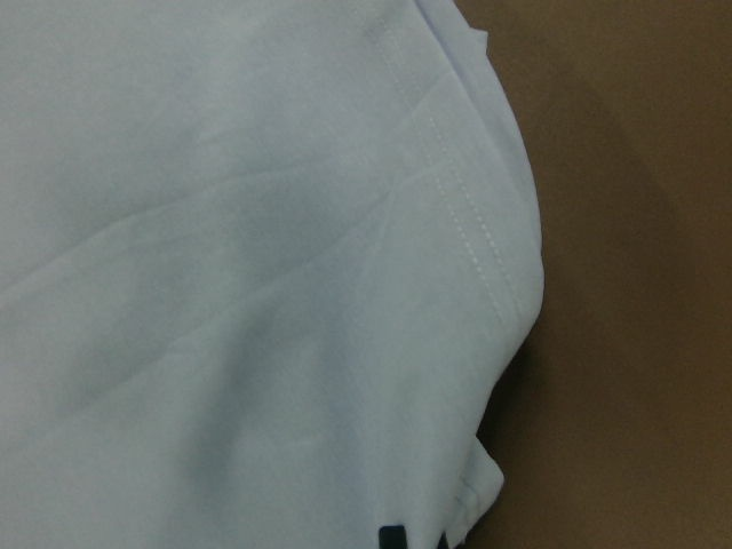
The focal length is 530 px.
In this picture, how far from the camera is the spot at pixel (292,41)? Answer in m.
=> 0.201 metres
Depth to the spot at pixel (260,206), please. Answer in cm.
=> 19.8 centimetres
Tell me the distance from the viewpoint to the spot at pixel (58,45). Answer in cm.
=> 20.7 centimetres
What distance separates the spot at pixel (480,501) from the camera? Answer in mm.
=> 165 millimetres
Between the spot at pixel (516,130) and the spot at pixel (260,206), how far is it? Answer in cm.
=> 9.8 centimetres
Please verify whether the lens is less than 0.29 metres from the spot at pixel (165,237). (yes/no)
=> yes
